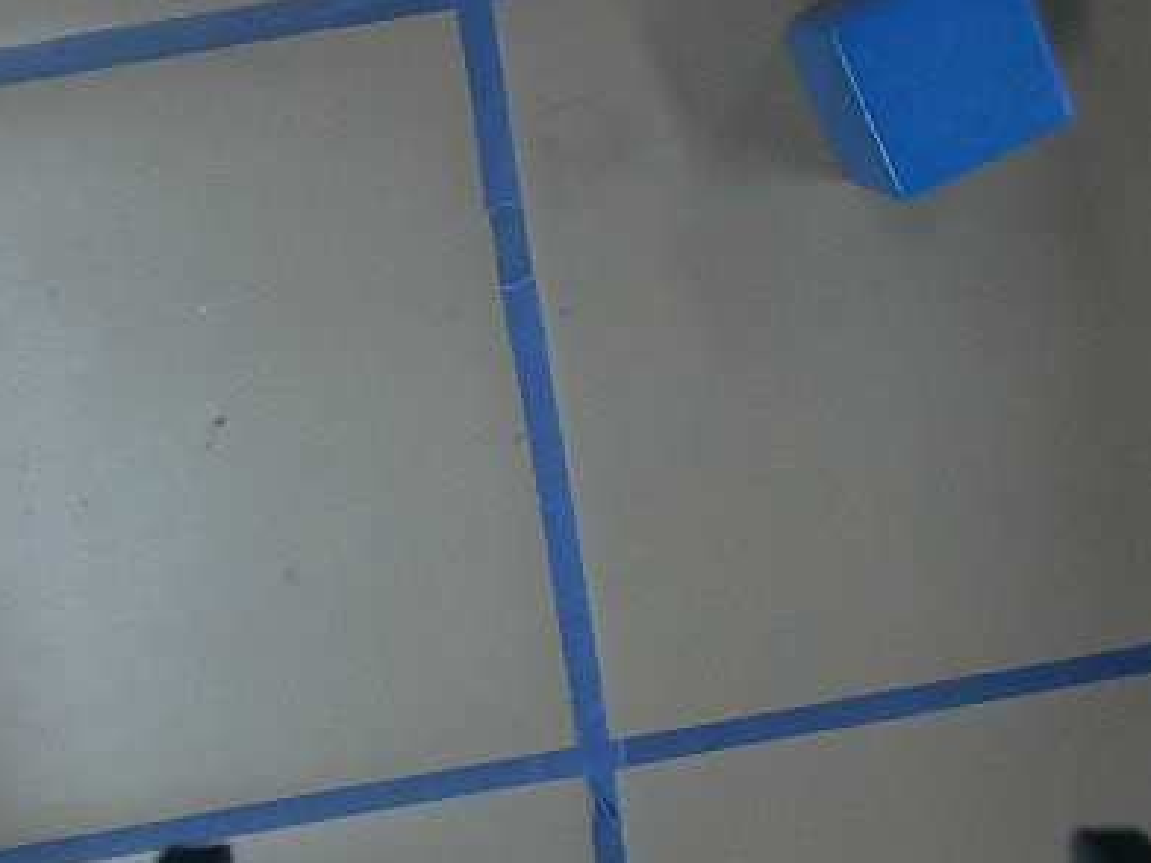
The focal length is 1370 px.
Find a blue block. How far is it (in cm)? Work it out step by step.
Location: (931, 78)
Edges: (824, 121), (1040, 26)
Size in the image = sqrt((1040 - 824)^2 + (121 - 26)^2) = 236 px
True size ≈ 6.0 cm
Distance = focal length * true size / size in the image = 1370 * 6.0 / 236 = 34.8 cm
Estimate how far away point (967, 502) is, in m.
0.422
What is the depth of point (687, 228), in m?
0.396
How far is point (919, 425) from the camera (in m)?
0.415
